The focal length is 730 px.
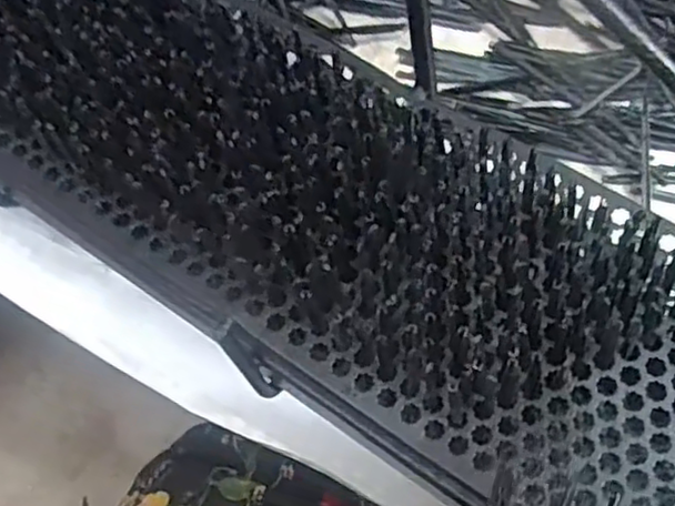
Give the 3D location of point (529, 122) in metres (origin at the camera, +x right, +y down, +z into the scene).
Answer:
(0.115, -0.076, 0.439)

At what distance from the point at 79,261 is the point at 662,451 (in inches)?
13.94

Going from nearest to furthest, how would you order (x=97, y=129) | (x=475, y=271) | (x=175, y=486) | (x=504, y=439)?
(x=504, y=439)
(x=475, y=271)
(x=97, y=129)
(x=175, y=486)

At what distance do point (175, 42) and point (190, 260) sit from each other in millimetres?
104

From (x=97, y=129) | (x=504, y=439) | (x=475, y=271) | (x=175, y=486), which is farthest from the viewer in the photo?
(x=175, y=486)

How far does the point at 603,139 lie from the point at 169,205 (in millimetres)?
246

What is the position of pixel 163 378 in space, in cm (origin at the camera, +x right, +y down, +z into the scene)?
(-10.1, 7.7, 44.5)

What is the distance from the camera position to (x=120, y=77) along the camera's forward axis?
368 mm

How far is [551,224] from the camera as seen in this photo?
311 mm

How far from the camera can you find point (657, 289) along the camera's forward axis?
288 millimetres

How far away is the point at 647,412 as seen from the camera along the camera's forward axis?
0.27 m

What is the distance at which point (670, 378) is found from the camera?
0.888ft

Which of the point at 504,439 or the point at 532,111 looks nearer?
the point at 504,439

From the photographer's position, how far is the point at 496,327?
29.5 centimetres

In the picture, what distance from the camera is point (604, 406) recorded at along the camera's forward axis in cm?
27.2

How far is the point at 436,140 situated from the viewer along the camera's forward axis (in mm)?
321

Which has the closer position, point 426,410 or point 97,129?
point 426,410

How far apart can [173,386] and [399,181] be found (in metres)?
0.21

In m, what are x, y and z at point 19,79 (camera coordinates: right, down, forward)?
(-0.143, -0.076, 0.381)

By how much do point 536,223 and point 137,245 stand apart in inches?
7.15

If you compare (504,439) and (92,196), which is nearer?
(504,439)

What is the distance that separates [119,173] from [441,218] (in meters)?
0.14

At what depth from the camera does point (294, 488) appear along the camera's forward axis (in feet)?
1.26
